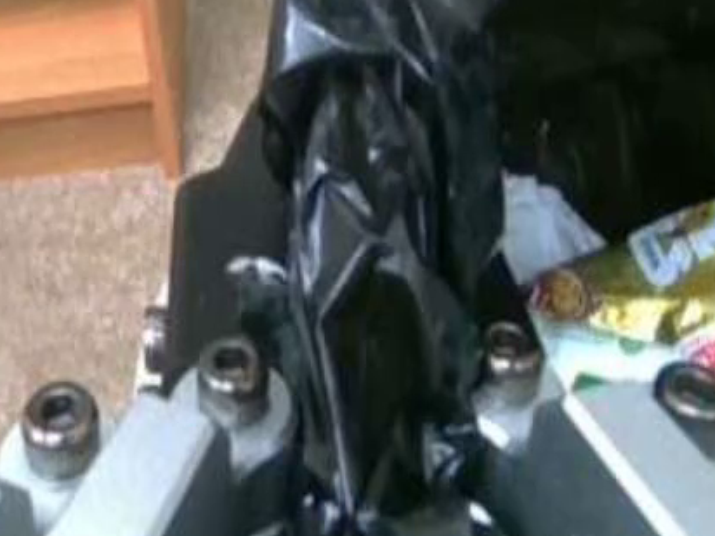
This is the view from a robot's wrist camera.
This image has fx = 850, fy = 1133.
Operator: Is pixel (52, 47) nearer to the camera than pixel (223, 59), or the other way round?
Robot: Pixel (52, 47)
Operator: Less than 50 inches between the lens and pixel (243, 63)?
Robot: Yes
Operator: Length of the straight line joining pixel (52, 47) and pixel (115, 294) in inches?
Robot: 5.8 inches
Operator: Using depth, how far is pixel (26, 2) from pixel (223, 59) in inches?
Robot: 6.3 inches
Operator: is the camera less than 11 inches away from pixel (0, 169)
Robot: No
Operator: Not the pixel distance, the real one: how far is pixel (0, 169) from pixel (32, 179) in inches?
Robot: 0.9 inches
